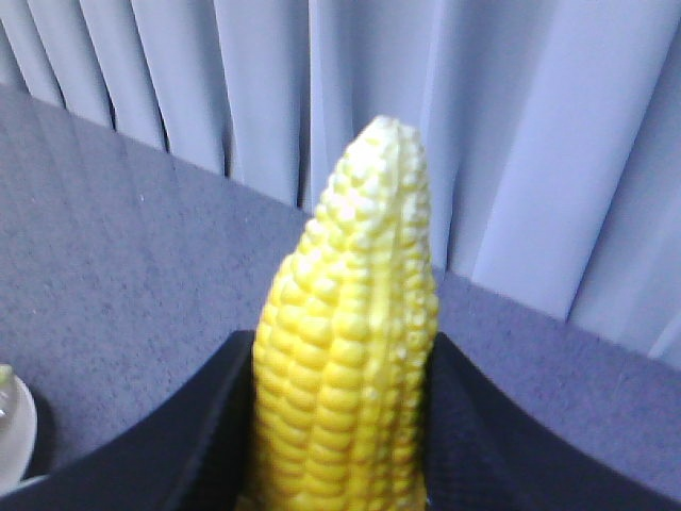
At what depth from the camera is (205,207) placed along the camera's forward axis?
70.4cm

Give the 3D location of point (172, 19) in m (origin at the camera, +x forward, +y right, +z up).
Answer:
(0.646, -0.198, 0.275)

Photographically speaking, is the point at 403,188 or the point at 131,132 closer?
the point at 403,188

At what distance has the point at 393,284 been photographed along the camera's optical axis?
0.096 metres

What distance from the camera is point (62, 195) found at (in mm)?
728

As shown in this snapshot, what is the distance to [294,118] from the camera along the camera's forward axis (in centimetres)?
62.8

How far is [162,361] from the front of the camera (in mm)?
500

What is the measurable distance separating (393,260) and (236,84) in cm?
58.2

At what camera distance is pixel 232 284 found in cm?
58.3

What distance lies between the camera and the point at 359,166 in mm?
96

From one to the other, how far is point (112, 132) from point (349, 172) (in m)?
0.875

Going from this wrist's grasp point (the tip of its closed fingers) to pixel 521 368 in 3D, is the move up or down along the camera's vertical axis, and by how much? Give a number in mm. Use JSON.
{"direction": "down", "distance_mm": 85}

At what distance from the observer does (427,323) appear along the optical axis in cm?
10.3

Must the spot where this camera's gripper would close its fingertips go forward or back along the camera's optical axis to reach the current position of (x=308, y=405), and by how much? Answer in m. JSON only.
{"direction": "back", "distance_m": 0.026}

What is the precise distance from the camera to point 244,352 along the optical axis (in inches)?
4.06

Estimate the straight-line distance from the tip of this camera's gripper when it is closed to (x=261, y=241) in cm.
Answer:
53.4

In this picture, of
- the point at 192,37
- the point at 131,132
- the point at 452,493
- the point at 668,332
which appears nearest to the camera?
the point at 452,493

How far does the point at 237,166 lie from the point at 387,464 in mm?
675

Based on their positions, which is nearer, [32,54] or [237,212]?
[237,212]

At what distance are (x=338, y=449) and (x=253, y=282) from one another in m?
0.499

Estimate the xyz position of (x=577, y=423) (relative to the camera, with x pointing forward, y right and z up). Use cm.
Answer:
(45.0, 20.5, -15.1)

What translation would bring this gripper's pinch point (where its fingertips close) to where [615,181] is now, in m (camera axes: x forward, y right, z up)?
(0.311, 0.228, 0.082)

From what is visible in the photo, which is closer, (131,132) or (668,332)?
(668,332)

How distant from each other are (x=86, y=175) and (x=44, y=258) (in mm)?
191

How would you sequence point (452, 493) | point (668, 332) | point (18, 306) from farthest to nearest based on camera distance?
1. point (18, 306)
2. point (668, 332)
3. point (452, 493)

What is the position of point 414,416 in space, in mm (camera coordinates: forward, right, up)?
(104, 15, -34)

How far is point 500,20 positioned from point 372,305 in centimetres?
41.3
